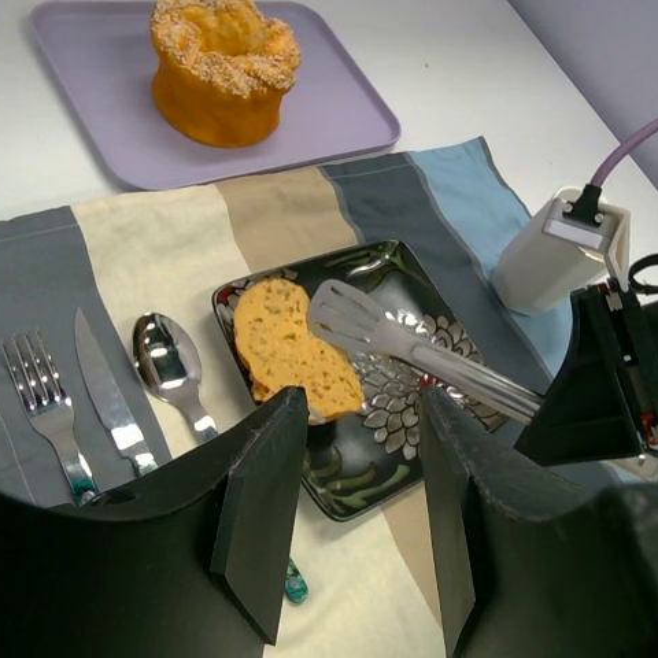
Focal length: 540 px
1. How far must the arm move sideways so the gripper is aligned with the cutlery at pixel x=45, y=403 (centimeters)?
Left 19.9 cm.
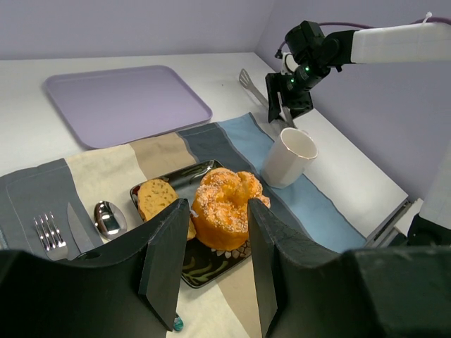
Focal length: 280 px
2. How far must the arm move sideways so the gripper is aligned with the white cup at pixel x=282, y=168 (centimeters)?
Right 11.3 cm.
